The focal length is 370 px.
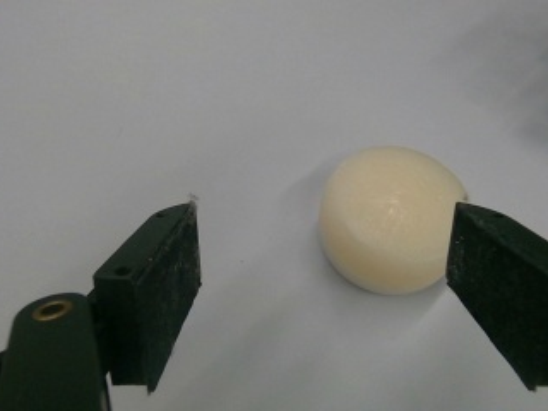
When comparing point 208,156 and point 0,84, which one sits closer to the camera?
point 208,156

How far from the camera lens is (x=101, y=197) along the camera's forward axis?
195 mm

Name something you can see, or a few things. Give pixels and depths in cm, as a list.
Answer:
- cream ball [391, 220]: 14.8 cm

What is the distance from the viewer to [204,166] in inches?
8.17

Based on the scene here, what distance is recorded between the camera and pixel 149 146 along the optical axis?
0.216m

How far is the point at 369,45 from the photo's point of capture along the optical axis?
10.95 inches

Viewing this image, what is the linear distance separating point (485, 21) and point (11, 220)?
1.201 ft

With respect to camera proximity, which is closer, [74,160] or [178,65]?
[74,160]

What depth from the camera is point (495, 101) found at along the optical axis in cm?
24.4

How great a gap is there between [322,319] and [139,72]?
7.97 inches

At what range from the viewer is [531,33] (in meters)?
0.294

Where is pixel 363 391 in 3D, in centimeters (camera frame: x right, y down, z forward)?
(3.6, 7.3, 14.5)

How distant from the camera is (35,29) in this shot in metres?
0.279

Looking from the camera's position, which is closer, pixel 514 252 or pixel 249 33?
pixel 514 252

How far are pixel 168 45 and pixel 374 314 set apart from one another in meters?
0.233

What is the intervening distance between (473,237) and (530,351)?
0.087ft

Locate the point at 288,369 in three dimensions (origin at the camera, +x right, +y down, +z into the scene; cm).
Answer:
(0.6, 6.6, 15.0)

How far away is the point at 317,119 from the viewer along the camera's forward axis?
9.10 inches
